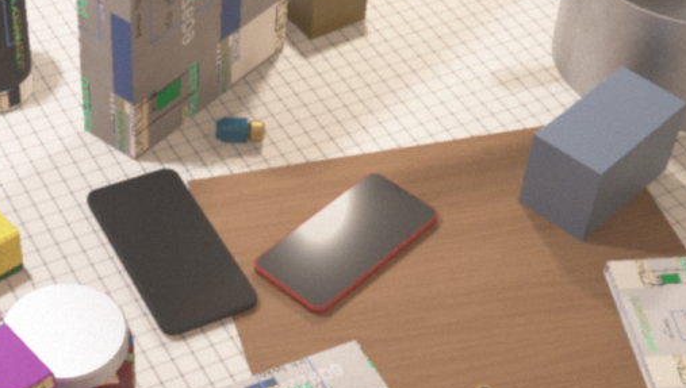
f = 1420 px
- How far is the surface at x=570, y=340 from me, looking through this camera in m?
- 1.05 meters
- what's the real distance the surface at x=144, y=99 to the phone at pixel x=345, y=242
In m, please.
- 0.20 meters
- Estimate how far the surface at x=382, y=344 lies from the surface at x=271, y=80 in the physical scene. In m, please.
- 0.31 meters
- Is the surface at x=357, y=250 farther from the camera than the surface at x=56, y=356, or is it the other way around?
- the surface at x=357, y=250
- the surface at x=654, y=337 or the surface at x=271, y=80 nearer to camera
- the surface at x=654, y=337
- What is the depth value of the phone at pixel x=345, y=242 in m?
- 1.09 meters
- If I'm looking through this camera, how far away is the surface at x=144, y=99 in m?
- 1.12 meters
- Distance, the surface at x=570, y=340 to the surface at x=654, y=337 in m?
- 0.06 meters
